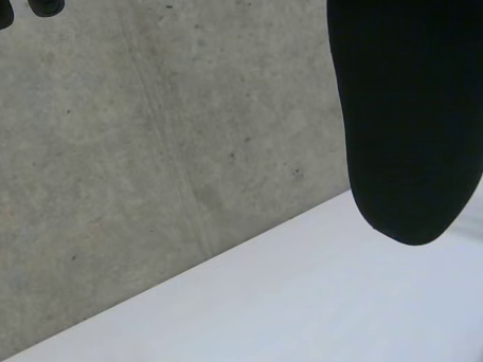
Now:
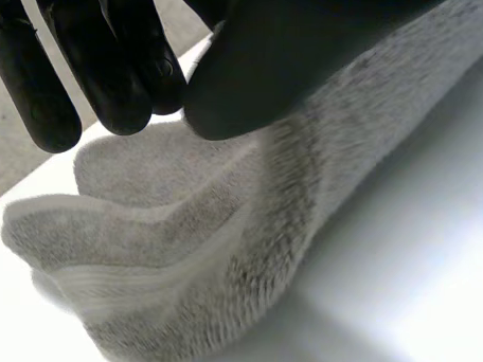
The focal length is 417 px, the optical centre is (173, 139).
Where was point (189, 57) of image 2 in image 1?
[272, 240]
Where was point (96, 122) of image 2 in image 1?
[163, 284]
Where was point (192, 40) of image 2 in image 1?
[277, 219]
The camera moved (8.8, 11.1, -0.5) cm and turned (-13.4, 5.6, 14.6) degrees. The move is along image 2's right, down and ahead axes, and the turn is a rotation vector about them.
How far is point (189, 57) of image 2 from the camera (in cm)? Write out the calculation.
Match in image 1: (272, 240)
Lens distortion: small
Without the rotation = (272, 240) rotated by (13.4, -5.6, -14.6) degrees = (237, 119)
Parallax in y = 119 − 57 = 62 px
Pixels from centre = 119 − 139 = -20 px
Depth = (focal length × move down − pixels from centre × move ahead) / parallax = (417 × 11.1 − (-20) × (-0.5)) / 62 = (4628.7 − 10) / 62 = 4618.7 / 62 = 74.5 cm
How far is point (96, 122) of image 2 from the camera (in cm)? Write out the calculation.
Match in image 1: (163, 284)
Lens distortion: small
Without the rotation = (163, 284) rotated by (13.4, -5.6, -14.6) degrees = (147, 185)
Parallax in y = 185 − 122 = 63 px
Pixels from centre = 185 − 139 = 46 px
Depth = (focal length × move down − pixels from centre × move ahead) / parallax = (417 × 11.1 − 46 × (-0.5)) / 63 = (4628.7 − (-23)) / 63 = 4651.7 / 63 = 73.8 cm
